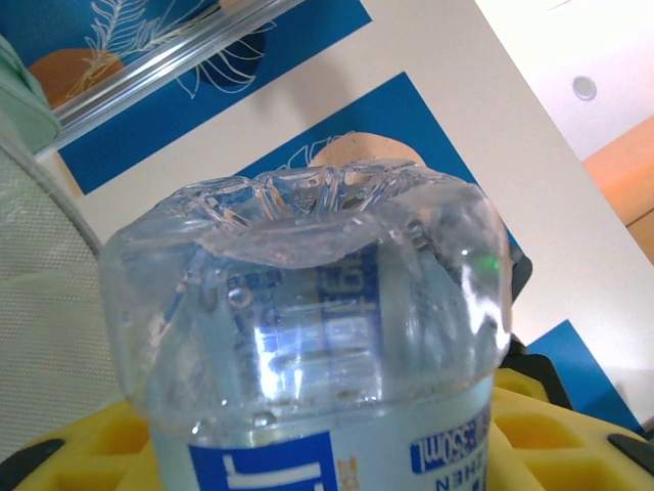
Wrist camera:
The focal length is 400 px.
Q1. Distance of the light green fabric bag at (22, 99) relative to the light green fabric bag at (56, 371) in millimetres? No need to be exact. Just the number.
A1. 374

